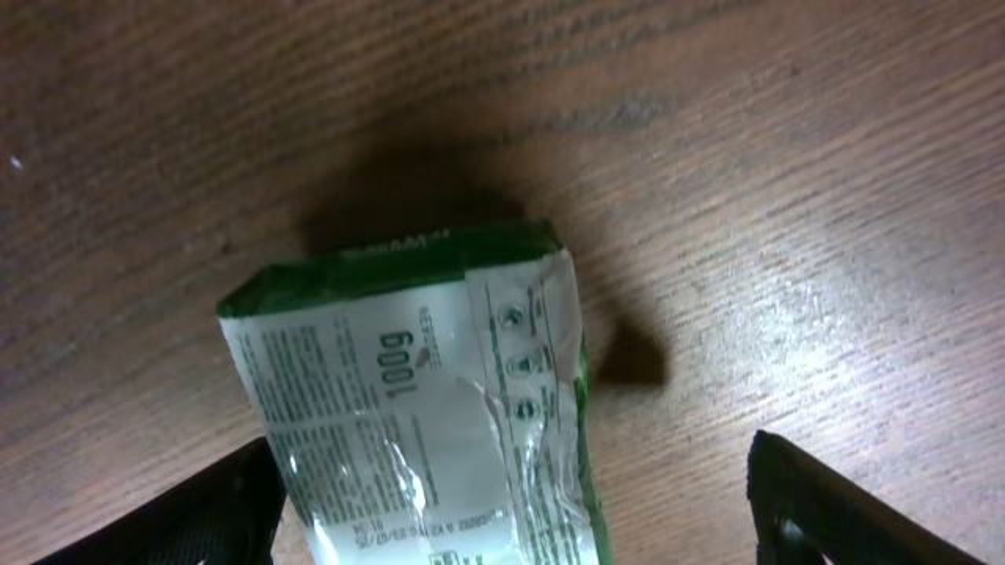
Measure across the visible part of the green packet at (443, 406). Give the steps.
Real span ≈ 5.0 cm
Edge pixels: (268, 429), (587, 389)
Apparent span = √((587 - 268)² + (429 - 389)²) = 321 px
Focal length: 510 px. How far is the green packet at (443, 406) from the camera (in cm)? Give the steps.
Depth = focal length · real span / apparent span = 510 · 5.0 / 321 = 7.9 cm
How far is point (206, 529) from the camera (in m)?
0.071
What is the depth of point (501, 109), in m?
0.095
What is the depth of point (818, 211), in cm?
10.3
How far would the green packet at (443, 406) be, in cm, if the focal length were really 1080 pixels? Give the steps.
Depth = focal length · real span / apparent span = 1080 · 5.0 / 321 = 16.8 cm
